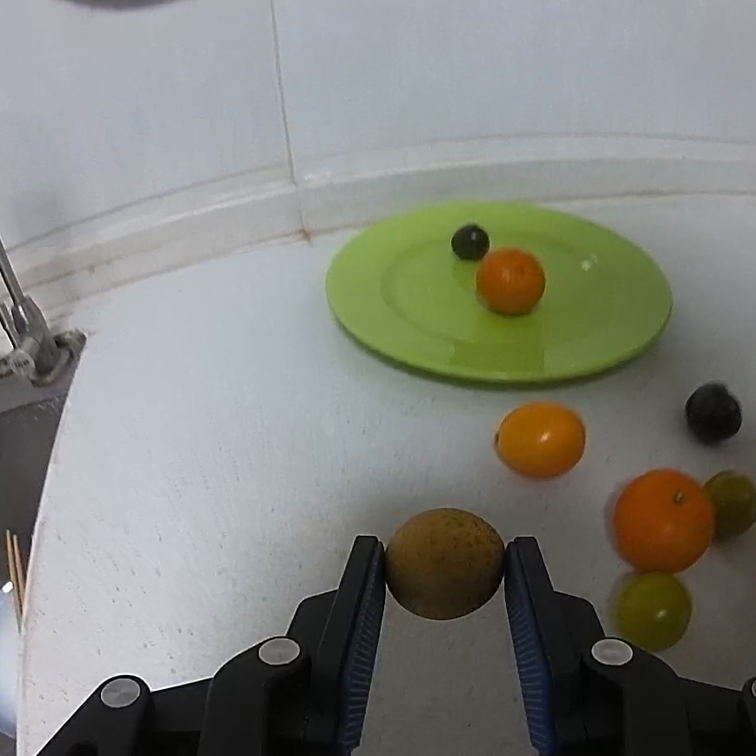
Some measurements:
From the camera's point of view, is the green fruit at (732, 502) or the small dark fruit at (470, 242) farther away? the small dark fruit
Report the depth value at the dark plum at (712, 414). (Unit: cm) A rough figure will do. roughly 23 centimeters
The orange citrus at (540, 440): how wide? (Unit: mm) roughly 39 millimeters
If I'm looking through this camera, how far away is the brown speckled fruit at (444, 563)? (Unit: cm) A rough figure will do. roughly 11 centimeters
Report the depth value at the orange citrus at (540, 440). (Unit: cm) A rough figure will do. roughly 22 centimeters
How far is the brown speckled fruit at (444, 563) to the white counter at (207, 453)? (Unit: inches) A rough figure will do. roughly 7 inches
